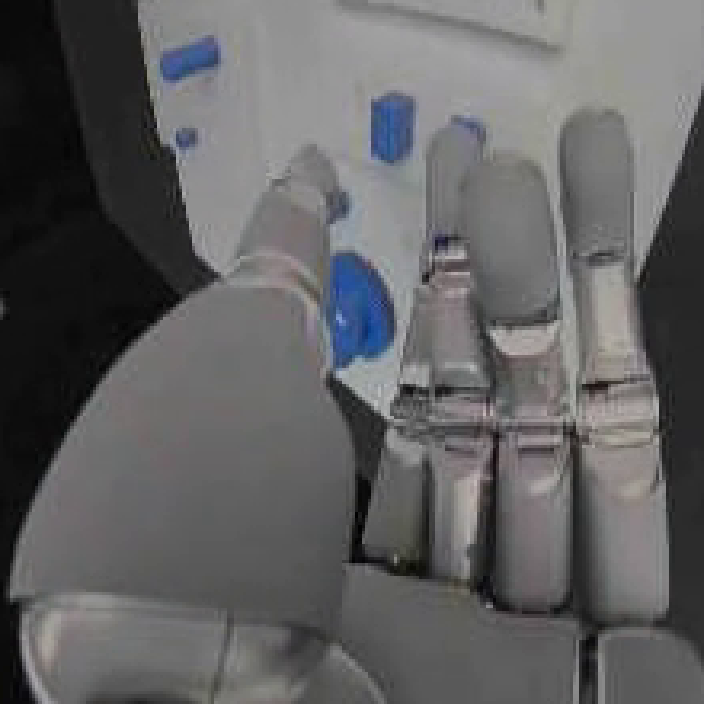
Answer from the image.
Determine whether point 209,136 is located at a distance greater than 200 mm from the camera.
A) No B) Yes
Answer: B
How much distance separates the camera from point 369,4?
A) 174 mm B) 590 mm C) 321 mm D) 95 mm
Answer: A
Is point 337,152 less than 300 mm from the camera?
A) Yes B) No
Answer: A
